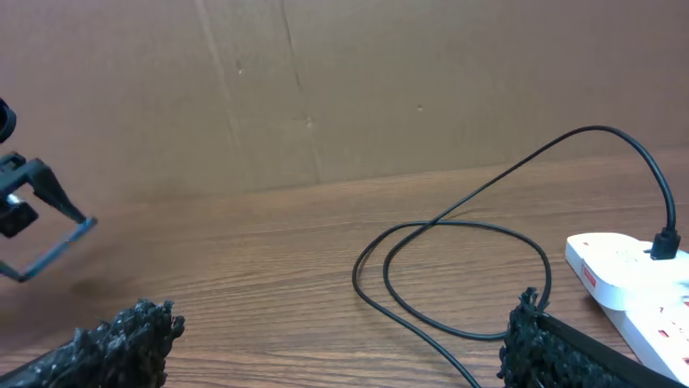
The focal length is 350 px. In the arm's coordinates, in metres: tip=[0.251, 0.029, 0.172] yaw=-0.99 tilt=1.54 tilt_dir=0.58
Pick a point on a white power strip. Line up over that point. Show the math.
White power strip: pixel (637, 285)
Going straight down, the gripper lands: below the picture
Gap right in the picture: about 0.194 m
Gap up in the picture: about 0.128 m
Picture right, in the arm's axes = (cos(yaw), sin(yaw)) = (cos(-0.99), sin(-0.99)) = (0.549, -0.836)
Picture up, in the arm's axes = (-sin(yaw), cos(yaw)) = (0.836, 0.549)
Move = gap right * picture right + gap up * picture up = 0.194 * (0.549, -0.836) + 0.128 * (0.836, 0.549) = (0.214, -0.092) m
New position = tip + move = (0.251, 0.029) + (0.214, -0.092) = (0.465, -0.063) m
Length of the move = sqrt(0.214^2 + (-0.092)^2) = 0.233 m
Lined up before the move (within 0.02 m)? 0.233 >= 0.02, so no
